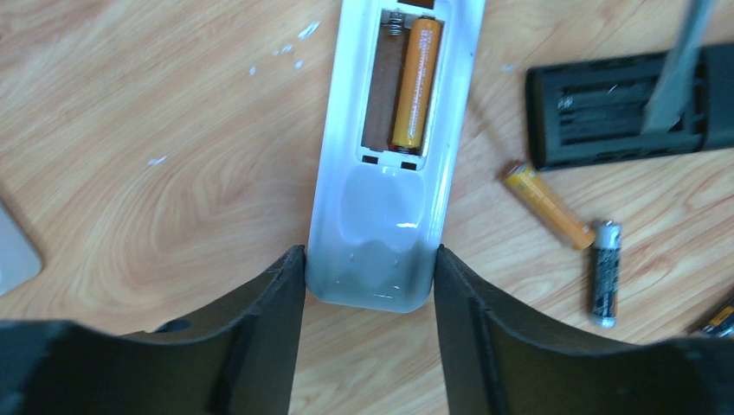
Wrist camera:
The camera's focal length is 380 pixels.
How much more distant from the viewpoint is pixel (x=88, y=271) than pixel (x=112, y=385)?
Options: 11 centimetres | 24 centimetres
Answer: 11 centimetres
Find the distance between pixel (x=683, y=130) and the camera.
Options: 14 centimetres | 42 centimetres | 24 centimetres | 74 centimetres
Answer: 14 centimetres
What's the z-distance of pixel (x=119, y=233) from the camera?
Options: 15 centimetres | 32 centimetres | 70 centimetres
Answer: 15 centimetres
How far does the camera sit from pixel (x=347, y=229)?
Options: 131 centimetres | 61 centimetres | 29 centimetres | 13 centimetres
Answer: 13 centimetres
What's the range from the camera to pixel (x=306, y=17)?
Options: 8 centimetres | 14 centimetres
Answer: 14 centimetres
